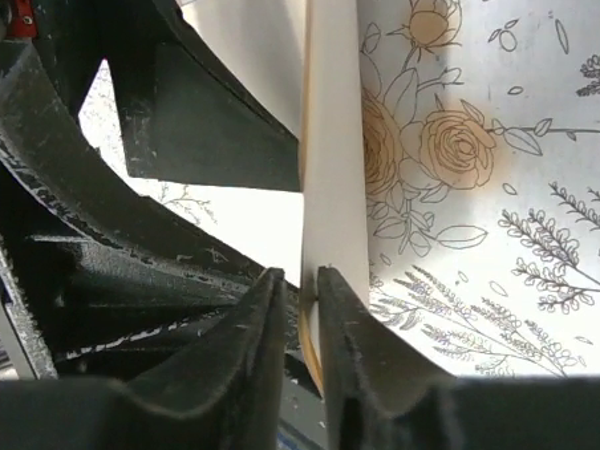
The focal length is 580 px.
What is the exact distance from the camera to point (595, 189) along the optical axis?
0.149 meters

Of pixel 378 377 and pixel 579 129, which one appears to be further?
pixel 579 129

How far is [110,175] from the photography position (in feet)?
0.413

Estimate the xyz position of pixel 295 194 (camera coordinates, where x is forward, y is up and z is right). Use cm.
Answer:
(24.9, 1.3, -0.2)

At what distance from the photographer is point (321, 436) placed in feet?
1.067

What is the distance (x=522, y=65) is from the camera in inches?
5.88

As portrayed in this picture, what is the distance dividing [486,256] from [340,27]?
0.282 ft

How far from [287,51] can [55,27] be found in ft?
0.294

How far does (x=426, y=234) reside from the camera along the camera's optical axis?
20.1cm

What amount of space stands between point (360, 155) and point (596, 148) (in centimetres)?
7.1

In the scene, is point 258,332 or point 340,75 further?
point 340,75

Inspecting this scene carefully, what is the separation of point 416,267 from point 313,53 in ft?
0.309

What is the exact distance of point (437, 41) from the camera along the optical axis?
16.5 cm

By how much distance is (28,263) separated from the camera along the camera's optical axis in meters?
0.125

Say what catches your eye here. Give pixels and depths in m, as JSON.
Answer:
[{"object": "letter", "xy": [333, 174], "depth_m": 0.171}]

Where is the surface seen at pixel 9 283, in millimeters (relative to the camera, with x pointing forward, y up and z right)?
(122, -12, -62)

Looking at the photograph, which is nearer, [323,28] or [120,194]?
[120,194]

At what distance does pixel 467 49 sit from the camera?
159mm
